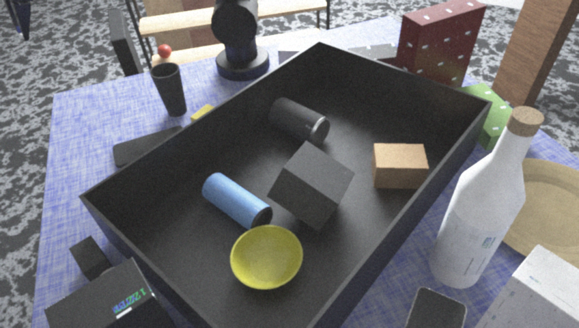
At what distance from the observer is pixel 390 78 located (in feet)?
2.686

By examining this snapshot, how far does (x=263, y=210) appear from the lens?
0.640m

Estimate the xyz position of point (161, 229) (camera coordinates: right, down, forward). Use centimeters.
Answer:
(-22.7, 11.5, 68.6)

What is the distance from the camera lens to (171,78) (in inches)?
32.90

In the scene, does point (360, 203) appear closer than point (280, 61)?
Yes

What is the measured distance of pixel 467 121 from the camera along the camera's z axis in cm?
75.6

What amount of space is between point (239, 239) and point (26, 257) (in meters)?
1.598

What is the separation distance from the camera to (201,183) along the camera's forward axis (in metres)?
0.758

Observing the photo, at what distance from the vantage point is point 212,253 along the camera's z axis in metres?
0.645

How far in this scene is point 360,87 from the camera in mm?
888

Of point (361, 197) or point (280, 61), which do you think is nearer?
point (361, 197)

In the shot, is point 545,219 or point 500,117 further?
point 500,117

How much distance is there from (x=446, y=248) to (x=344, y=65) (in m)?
0.492

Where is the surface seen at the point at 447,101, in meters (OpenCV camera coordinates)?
(0.310, -0.123, 0.759)

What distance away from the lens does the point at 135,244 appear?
2.182 feet

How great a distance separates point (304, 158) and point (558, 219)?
1.453 feet

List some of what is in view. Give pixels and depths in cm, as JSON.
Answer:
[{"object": "block", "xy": [90, 258], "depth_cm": 59.1}, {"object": "bowl", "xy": [266, 257], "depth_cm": 63.1}, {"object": "can", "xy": [236, 201], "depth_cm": 65.5}, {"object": "cup", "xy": [169, 87], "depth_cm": 84.9}]

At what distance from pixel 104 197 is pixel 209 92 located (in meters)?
0.436
